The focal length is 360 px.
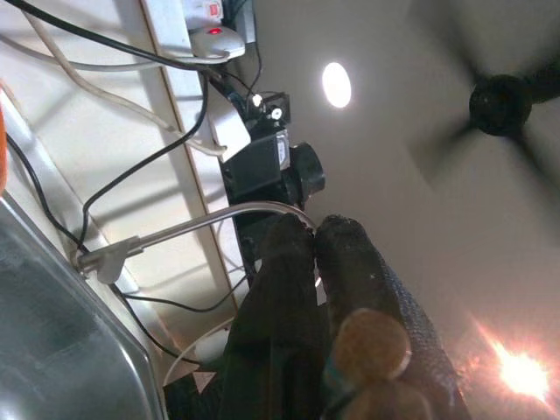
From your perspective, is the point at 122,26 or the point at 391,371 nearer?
the point at 391,371

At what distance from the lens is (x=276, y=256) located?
0.078 meters

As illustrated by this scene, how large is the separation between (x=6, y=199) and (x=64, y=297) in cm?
15.1

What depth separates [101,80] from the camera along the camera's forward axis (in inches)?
15.65

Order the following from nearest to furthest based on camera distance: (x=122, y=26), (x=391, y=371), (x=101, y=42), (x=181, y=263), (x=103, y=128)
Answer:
(x=391, y=371) < (x=101, y=42) < (x=122, y=26) < (x=103, y=128) < (x=181, y=263)

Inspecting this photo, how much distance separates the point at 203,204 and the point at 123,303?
238mm

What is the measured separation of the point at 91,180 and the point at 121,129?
8.6 centimetres

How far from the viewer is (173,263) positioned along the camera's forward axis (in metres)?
0.653

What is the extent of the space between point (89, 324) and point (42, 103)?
11.81 inches

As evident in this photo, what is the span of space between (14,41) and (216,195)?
0.298m

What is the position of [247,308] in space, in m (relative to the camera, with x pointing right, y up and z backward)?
(-0.007, -0.019, -0.071)

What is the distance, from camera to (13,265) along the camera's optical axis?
37.8cm

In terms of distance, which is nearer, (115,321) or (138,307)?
(115,321)

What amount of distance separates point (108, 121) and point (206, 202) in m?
0.183

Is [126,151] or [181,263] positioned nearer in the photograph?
[126,151]

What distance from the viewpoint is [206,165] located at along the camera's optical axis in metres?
0.506

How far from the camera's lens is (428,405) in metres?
0.055

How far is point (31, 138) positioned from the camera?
40.4cm

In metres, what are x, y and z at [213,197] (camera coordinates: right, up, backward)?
(-0.105, 0.022, -0.550)

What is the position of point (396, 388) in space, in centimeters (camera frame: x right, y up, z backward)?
(1.9, -2.9, -5.7)

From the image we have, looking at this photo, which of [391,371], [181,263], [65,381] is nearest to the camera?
[391,371]

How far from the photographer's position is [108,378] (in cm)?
55.1

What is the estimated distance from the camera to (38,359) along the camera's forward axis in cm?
48.3
